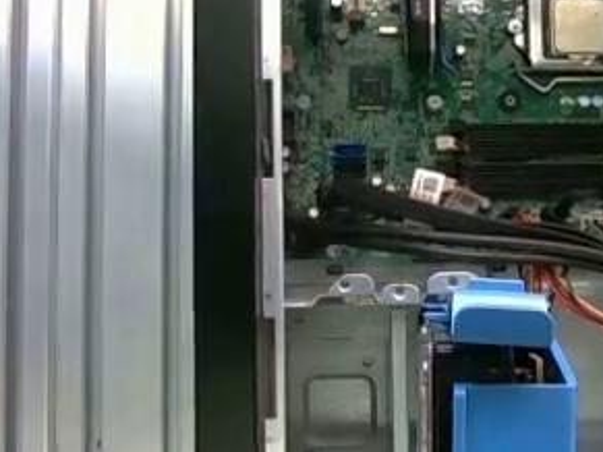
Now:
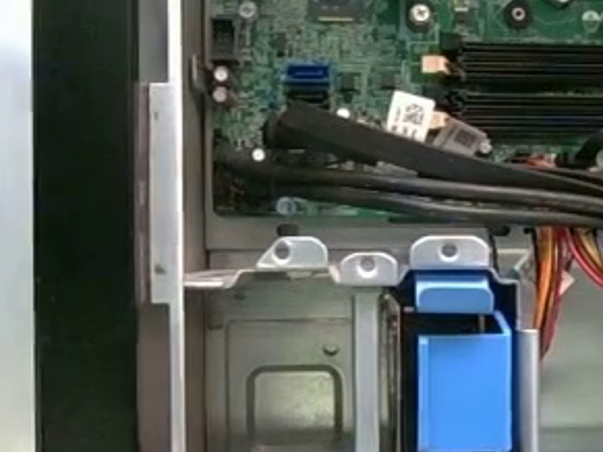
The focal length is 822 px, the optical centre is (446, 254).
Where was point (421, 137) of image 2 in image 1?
[436, 200]
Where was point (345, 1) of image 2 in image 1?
[377, 94]
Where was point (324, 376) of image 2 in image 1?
[363, 383]
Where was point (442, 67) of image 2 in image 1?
[451, 144]
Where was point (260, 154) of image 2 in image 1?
[314, 212]
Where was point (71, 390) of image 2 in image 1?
[217, 372]
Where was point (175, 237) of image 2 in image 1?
[278, 276]
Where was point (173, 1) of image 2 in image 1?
[276, 127]
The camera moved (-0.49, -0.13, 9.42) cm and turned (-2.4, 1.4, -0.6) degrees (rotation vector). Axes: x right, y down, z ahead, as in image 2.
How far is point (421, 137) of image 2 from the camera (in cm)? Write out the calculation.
Same point in image 1: (436, 200)
Lens distortion: small
Corrected for the turn = (436, 200) rotated by (2.4, -1.4, 0.6) degrees = (417, 165)
Shift in y = 165 - 137 = 28 px
Pixels from centre = 165 - 254 = -89 px
Depth = (focal length * move down - pixels from centre * move ahead) / shift = (822 * (-0.13) - (-89) * 9.42) / 28 = (-106.86 - (-838.38)) / 28 = 731.52 / 28 = 26.1 cm
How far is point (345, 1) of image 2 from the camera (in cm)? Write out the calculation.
Same point in image 1: (377, 94)
Lens distortion: small
Corrected for the turn = (377, 94) rotated by (2.4, -1.4, 0.6) degrees = (358, 57)
Shift in y = 57 - 1 = 56 px
Pixels from centre = 57 - 254 = -197 px
Depth = (focal length * move down - pixels from centre * move ahead) / shift = (822 * (-0.13) - (-197) * 9.42) / 56 = (-106.86 - (-1855.74)) / 56 = 1748.88 / 56 = 31.2 cm
